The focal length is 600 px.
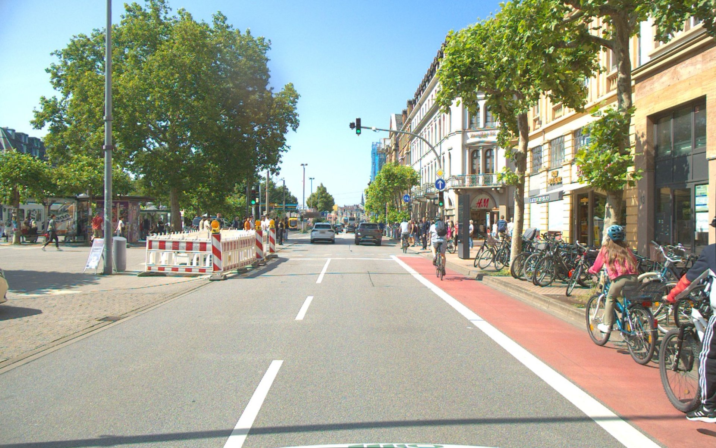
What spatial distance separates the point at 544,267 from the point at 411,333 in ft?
24.7

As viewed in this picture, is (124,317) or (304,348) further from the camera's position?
(124,317)

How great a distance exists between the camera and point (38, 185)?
1309 inches

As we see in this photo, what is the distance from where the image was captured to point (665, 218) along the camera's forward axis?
59.4ft

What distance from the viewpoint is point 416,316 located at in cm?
1006

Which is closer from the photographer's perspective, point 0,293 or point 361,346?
point 361,346

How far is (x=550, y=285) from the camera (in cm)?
1410

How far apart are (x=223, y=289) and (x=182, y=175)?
33.0 meters

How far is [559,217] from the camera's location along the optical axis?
26878 mm

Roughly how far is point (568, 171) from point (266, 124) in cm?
2944

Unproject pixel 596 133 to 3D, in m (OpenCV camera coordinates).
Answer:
(4.36, -1.55, 11.29)

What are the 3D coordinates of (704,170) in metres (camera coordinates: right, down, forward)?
(9.10, -1.26, 16.10)

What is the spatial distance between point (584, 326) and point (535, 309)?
1.77 meters

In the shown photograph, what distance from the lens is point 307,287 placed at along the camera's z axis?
14.4 meters

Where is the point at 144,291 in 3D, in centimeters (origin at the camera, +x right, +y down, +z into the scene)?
(-514, 158, 1414)

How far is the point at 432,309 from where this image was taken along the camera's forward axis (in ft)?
34.8

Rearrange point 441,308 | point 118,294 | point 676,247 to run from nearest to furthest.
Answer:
point 441,308 < point 118,294 < point 676,247

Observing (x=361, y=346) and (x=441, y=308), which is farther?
(x=441, y=308)

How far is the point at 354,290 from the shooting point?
528 inches

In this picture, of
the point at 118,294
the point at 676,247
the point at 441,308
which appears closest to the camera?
the point at 441,308

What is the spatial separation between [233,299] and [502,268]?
9.91 metres

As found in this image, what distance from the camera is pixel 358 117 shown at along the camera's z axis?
32.5m

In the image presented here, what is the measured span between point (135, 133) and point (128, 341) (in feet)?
118
